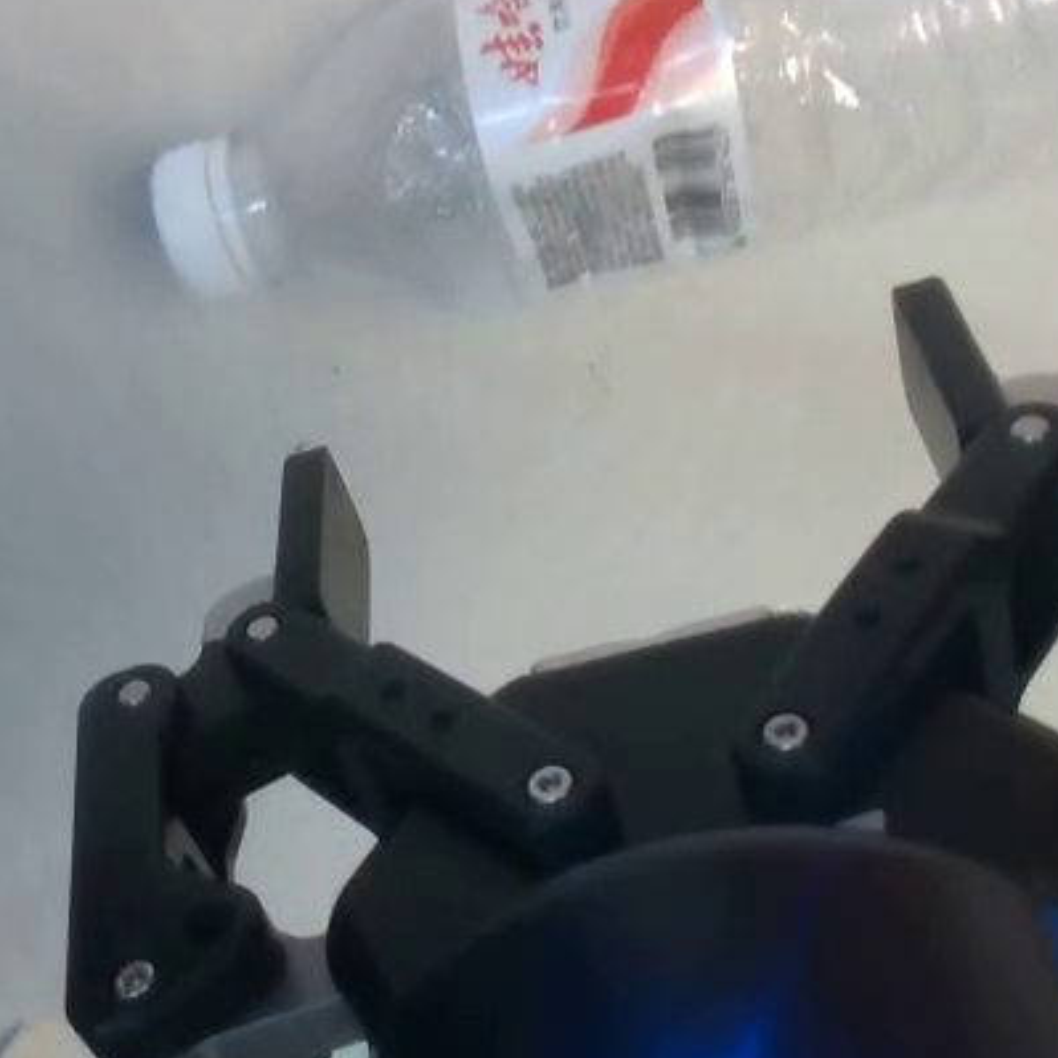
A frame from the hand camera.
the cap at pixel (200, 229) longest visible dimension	3.1 centimeters
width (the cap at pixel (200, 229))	1.7 centimeters
